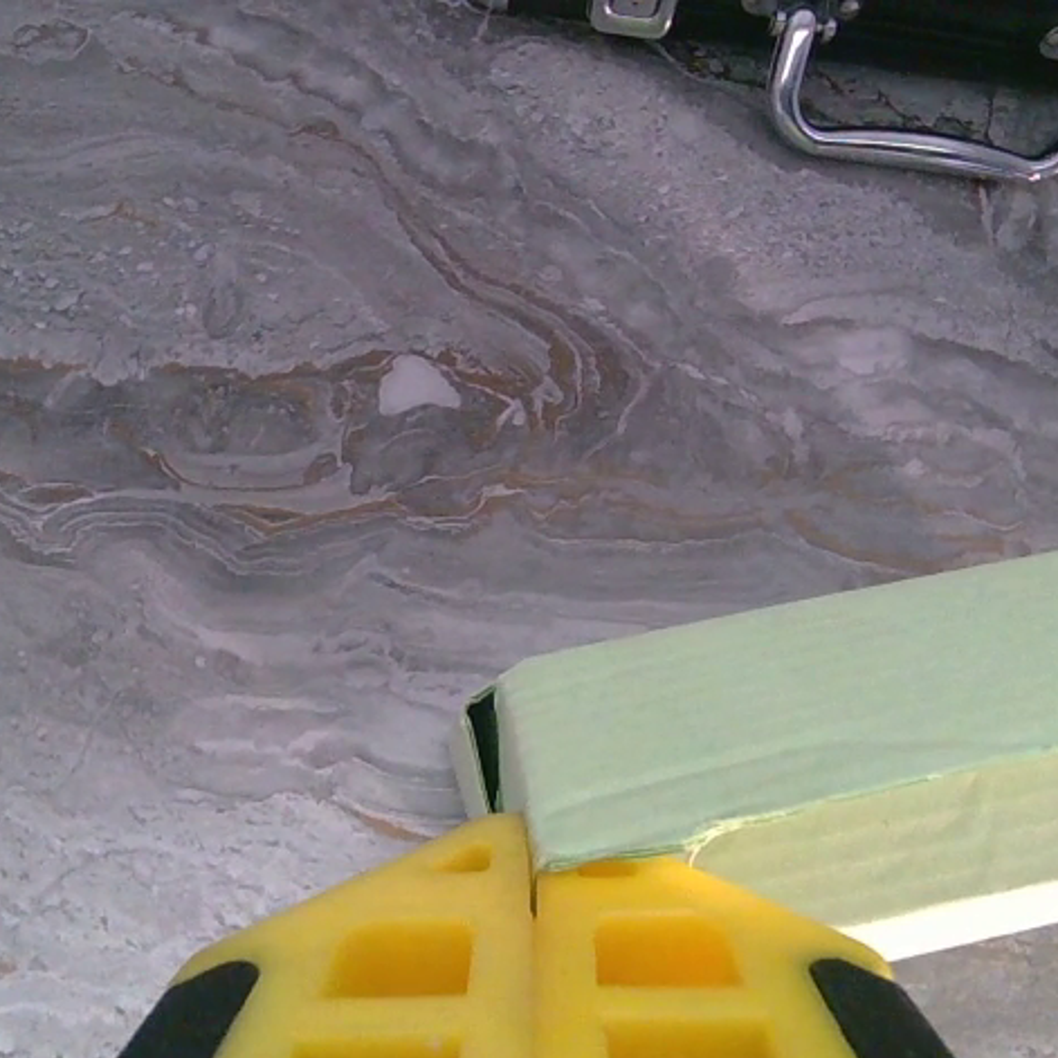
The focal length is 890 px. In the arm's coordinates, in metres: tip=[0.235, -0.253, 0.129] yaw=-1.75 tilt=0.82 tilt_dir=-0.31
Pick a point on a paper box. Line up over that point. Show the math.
Paper box: pixel (971, 753)
Going straight down, the gripper lands at: (460, 876)
Offset right in the picture ≈ 0.045 m
Offset up in the picture ≈ 0.011 m
Picture right, in the arm's axes = (cos(yaw), sin(yaw)) = (cos(-1.75), sin(-1.75)) = (-0.178, -0.984)
Picture up, in the arm's axes = (-sin(yaw), cos(yaw)) = (0.984, -0.178)
Move = offset right × picture right + offset up × picture up = 0.045 × (-0.178, -0.984) + 0.011 × (0.984, -0.178) = (0.003, -0.046) m
Goal = tip + move = (0.235, -0.253) + (0.003, -0.046) = (0.238, -0.299) m
Length of the move = √(0.003² + (-0.046)²) = 0.046 m
Lined up before the move (within 0.02 m)? 0.046 ≥ 0.02, so no
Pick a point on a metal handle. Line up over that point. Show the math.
Metal handle: pixel (847, 144)
Going straight down, the gripper lands at: (460, 876)
Offset right in the picture ≈ 0.113 m
Offset up in the picture ≈ 0.211 m
Picture right, in the arm's axes = (cos(yaw), sin(yaw)) = (cos(-1.75), sin(-1.75)) = (-0.178, -0.984)
Picture up, in the arm's axes = (-sin(yaw), cos(yaw)) = (0.984, -0.178)
Move = offset right × picture right + offset up × picture up = 0.113 × (-0.178, -0.984) + 0.211 × (0.984, -0.178) = (0.188, -0.149) m
Goal = tip + move = (0.235, -0.253) + (0.188, -0.149) = (0.423, -0.402) m
Length of the move = √(0.188² + (-0.149)²) = 0.240 m
Lined up before the move (within 0.02 m)? 0.240 ≥ 0.02, so no
